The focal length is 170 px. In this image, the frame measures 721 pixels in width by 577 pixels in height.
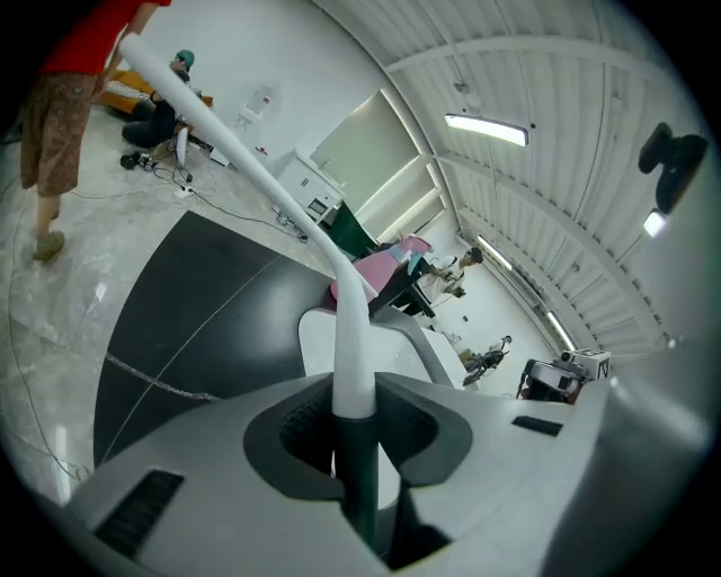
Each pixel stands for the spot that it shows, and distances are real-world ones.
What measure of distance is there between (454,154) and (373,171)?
1623mm

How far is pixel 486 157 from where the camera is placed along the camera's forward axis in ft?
6.153

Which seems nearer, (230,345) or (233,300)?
(230,345)

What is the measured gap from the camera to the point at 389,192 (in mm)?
3402

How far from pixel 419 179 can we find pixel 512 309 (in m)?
4.002

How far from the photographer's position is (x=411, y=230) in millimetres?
4449

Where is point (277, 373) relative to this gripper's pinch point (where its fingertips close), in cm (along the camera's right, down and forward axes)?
(-9.1, 3.3, 4.5)

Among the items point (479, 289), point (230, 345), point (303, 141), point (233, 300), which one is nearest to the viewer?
point (230, 345)

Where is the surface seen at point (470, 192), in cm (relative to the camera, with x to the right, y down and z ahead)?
(250.0, -219.7, 309.7)

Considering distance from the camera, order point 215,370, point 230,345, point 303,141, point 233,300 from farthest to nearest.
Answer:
point 303,141 > point 233,300 > point 230,345 > point 215,370

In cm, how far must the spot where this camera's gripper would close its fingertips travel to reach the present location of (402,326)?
45.8

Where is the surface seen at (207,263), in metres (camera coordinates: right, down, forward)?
(-0.178, -0.032, 0.160)

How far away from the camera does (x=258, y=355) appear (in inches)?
5.95

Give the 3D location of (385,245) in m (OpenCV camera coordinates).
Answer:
(0.522, -0.867, 3.198)

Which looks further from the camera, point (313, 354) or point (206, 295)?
point (313, 354)

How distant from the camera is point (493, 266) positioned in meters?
3.899

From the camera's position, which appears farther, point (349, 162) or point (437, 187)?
point (437, 187)

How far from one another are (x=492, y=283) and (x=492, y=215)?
76.06 inches

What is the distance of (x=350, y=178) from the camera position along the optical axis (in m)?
2.919

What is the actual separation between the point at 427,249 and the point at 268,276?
280 mm

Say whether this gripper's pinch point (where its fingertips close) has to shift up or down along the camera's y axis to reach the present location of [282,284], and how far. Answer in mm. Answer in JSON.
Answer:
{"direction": "up", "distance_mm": 61}

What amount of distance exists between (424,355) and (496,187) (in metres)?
3.060

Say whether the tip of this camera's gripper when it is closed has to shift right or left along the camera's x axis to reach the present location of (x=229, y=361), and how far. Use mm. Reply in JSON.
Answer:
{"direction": "left", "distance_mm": 124}

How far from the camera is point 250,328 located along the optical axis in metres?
0.163

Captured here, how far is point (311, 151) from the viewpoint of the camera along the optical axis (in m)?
2.279

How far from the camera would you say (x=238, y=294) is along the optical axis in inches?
6.84

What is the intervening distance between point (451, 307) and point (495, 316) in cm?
124.7
